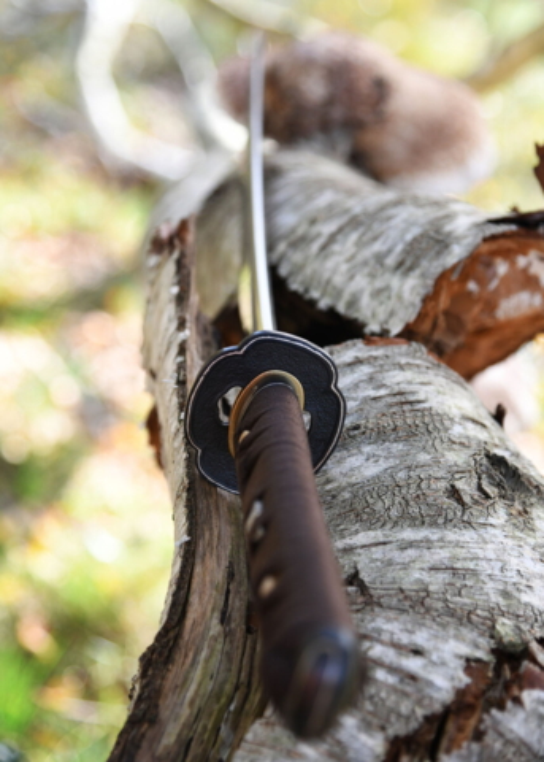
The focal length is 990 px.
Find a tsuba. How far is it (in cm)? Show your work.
Pixel: (238, 377)
Edge pixels: (186, 431), (335, 367)
Apparent size = √((335 - 186)² + (431 - 367)²) = 162 px
Real size ≈ 7.9 cm
Distance from the camera = focal length × real size / apparent size = 990 × 7.9 / 162 = 48.3 cm
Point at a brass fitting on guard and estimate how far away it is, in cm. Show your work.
Pixel: (251, 394)
Edge pixels: (229, 426), (289, 373)
Apparent size = √((289 - 229)² + (426 - 373)²) = 80 px
Real size ≈ 3.7 cm
Distance from the camera = focal length × real size / apparent size = 990 × 3.7 / 80 = 45.8 cm
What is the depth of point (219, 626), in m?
0.49
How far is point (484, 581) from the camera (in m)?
0.46
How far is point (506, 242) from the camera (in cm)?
67.3
